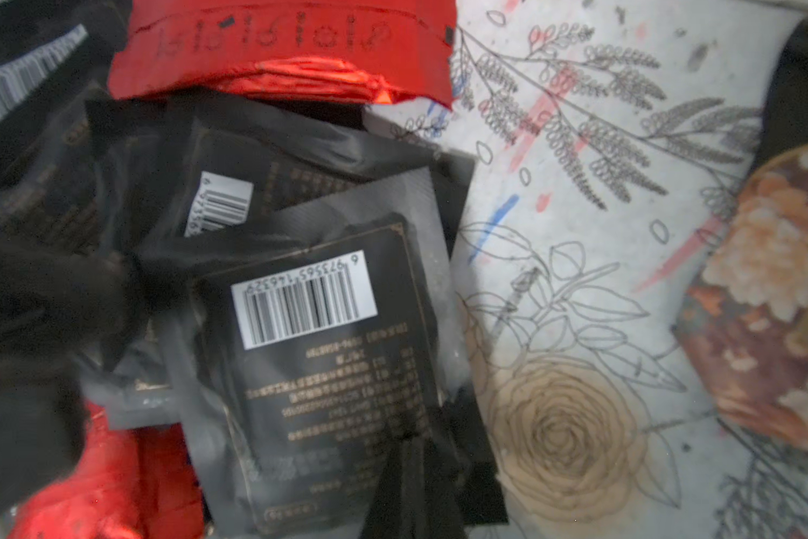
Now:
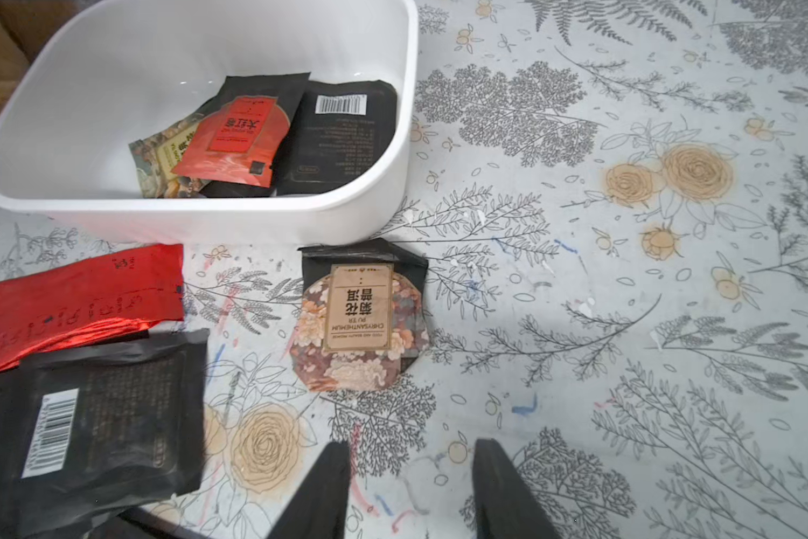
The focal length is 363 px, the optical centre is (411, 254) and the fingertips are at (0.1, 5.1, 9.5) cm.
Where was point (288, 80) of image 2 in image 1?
out of view
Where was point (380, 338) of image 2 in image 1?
out of view
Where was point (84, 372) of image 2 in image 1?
[265, 156]
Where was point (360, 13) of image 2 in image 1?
out of view
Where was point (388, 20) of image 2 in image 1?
out of view
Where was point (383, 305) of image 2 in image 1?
out of view
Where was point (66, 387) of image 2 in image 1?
[236, 173]
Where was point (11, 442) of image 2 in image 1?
[154, 222]
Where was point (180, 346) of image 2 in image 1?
[421, 165]
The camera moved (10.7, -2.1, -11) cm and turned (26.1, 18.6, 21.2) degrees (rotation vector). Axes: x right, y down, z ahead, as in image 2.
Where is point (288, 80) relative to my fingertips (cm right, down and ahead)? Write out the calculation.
Same point in image 1: out of view, so can't triangulate
Depth ~ 26.4 cm
Right of the camera ~ -8.9 cm
Down from the camera ~ -11.8 cm
From the fingertips = (right, down, depth) - fingertips = (-8.9, -11.8, 26.4) - (0.1, 5.1, 9.5) = (-9.0, -16.9, 16.9) cm
Would closing now pinch that exact spot? no
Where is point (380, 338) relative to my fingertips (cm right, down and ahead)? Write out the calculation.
Same point in image 1: out of view, so can't triangulate
Depth ~ 19.5 cm
Right of the camera ~ -1.6 cm
Down from the camera ~ 4.2 cm
From the fingertips = (right, down, depth) - fingertips = (-1.6, 4.2, 19.5) - (0.1, 5.1, 9.5) = (-1.7, -0.9, 10.0) cm
Would closing now pinch that exact spot? no
